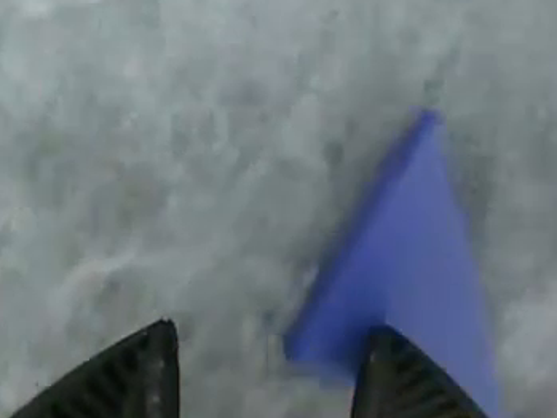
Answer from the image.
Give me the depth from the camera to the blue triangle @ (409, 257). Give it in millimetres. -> 142 mm.
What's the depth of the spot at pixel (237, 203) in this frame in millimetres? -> 139 mm.
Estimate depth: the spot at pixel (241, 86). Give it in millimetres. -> 134 mm.
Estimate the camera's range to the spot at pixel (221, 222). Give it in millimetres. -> 140 mm.
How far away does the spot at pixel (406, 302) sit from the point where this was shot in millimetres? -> 144 mm.
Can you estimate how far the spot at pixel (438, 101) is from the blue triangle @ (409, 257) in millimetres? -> 30 mm.
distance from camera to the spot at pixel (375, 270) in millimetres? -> 141 mm.
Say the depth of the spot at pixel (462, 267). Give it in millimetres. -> 146 mm.
